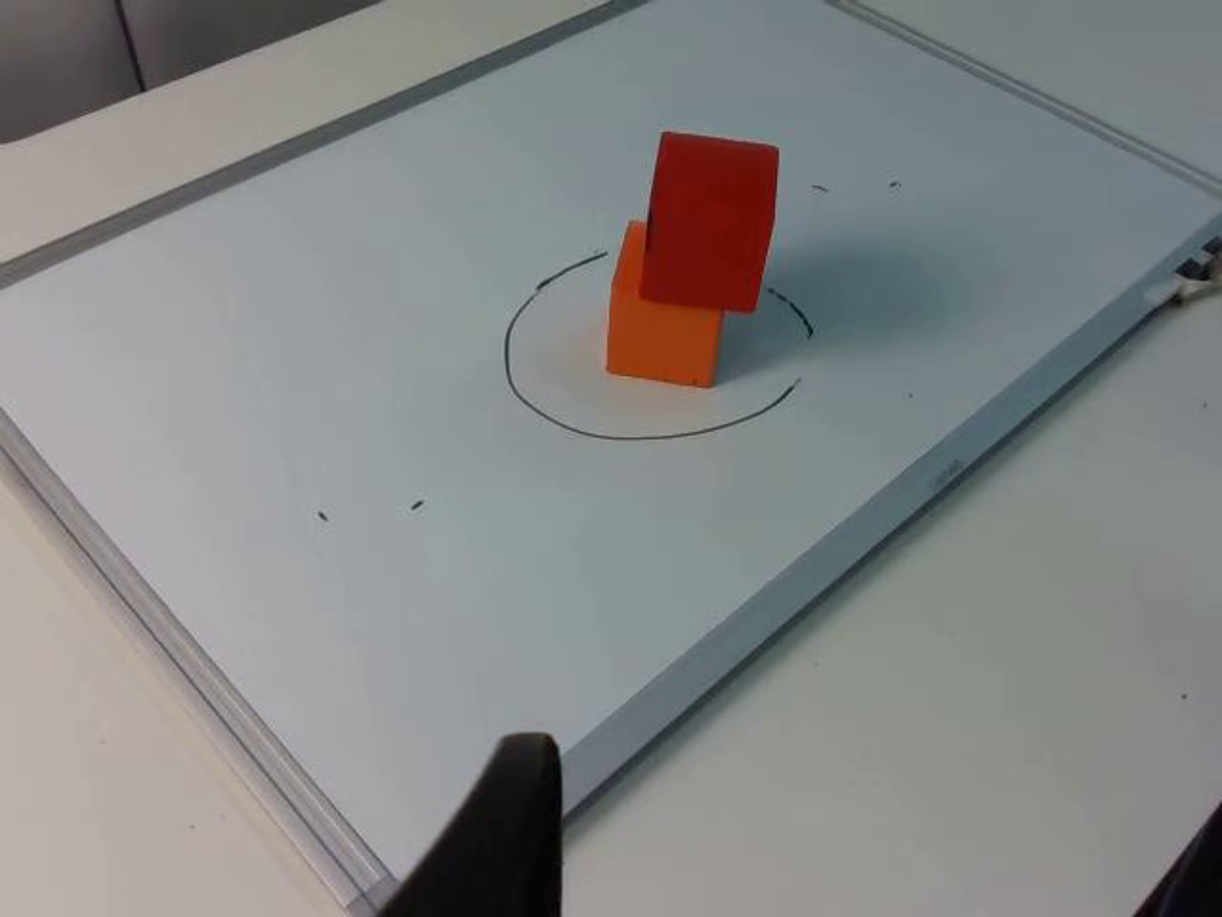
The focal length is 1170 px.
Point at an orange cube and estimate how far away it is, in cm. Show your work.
Position in the image: (659, 342)
Edges: (611, 296), (722, 311)
Size in pixels = √((722 − 611)² + (311 − 296)²) = 112 px
Actual size ≈ 4.9 cm
Depth = focal length × actual size / size in pixels = 1170 × 4.9 / 112 = 51.2 cm
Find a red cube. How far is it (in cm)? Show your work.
Position in the image: (715, 186)
Edges: (700, 307), (721, 138)
Size in pixels = √((721 − 700)² + (307 − 138)²) = 170 px
Actual size ≈ 6.9 cm
Depth = focal length × actual size / size in pixels = 1170 × 6.9 / 170 = 47.5 cm
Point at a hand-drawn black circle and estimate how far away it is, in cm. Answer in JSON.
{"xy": [592, 434], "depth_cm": 51.4}
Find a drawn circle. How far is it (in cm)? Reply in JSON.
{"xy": [558, 377], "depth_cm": 53.6}
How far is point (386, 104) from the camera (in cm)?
68.3
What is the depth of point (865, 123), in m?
0.687
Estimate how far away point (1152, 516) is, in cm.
50.7
